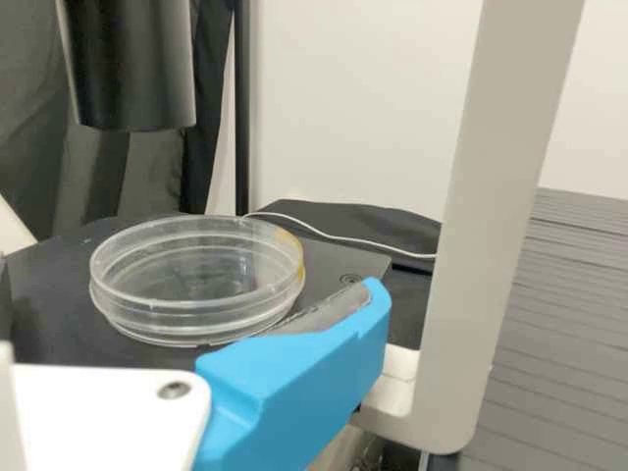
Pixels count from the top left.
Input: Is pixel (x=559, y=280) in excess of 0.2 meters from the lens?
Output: Yes
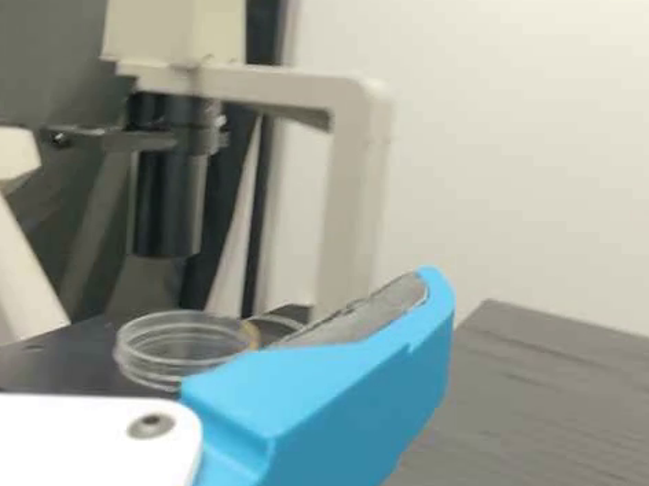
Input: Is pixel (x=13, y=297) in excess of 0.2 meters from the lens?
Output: Yes
